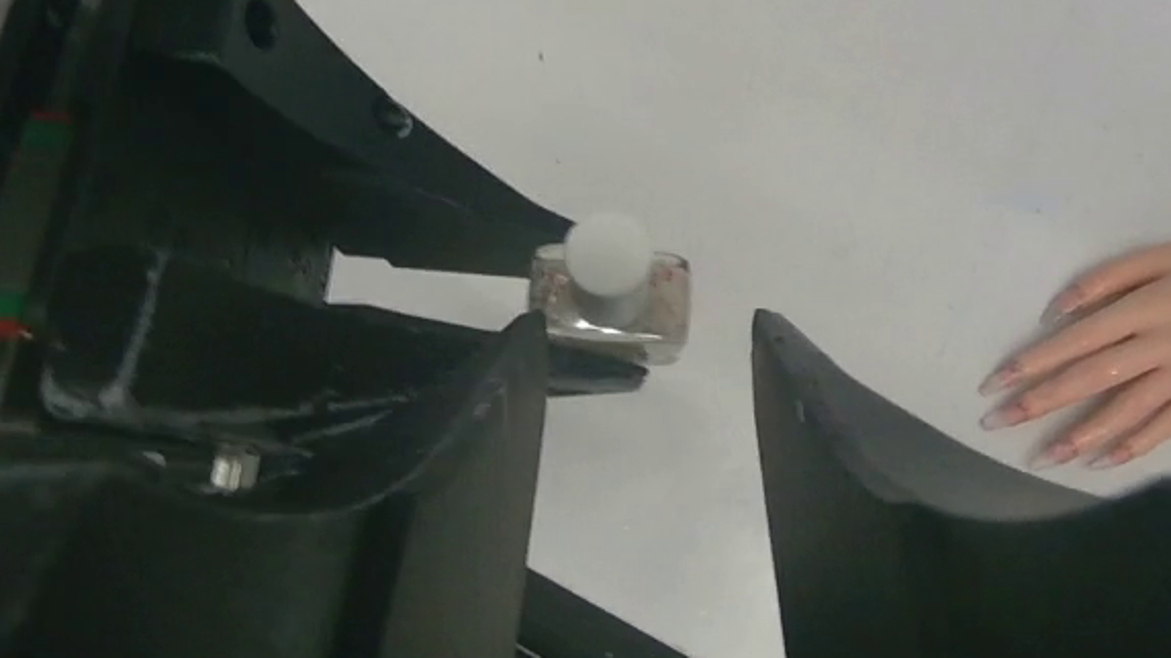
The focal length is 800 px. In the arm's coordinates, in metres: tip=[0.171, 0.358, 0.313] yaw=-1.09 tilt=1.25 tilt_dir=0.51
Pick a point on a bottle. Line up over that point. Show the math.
Bottle: pixel (612, 303)
Spot straight below the gripper: (649, 331)
Gap right in the picture ≈ -0.006 m
Gap up in the picture ≈ 0.003 m
Picture right, in the arm's axes = (cos(yaw), sin(yaw)) = (cos(-1.09), sin(-1.09)) = (0.462, -0.887)
Picture up, in the arm's axes = (-sin(yaw), cos(yaw)) = (0.887, 0.462)
Move = gap right × picture right + gap up × picture up = -0.006 × (0.462, -0.887) + 0.003 × (0.887, 0.462) = (0.000, 0.007) m
Goal = tip + move = (0.171, 0.358) + (0.000, 0.007) = (0.171, 0.365) m
Distance to move = √(0.000² + 0.007²) = 0.007 m
Already lined up (within 0.02 m)? 0.007 < 0.02, so yes
